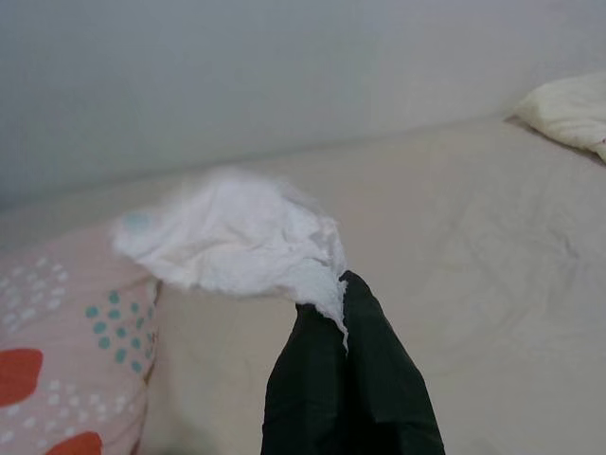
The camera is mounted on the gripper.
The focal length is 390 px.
### What's the depth to the crumpled white tissue at pixel <232, 242>?
4.7 in

### What depth would a depth sensor at the camera report for the surface at <561, 334>?
19.3 in

### How much distance separates the camera from the surface at <379, 318>?
2.9 in

### Give an estimate of the distance between the crumpled white tissue at pixel <232, 242> and the surface at <590, 126>.
37.3 in

### Work out how far the surface at <590, 126> is from the camera's viewpoint.
31.8 in

### Tell me the distance from the viewpoint to the surface at <73, 404>.
14.1 in

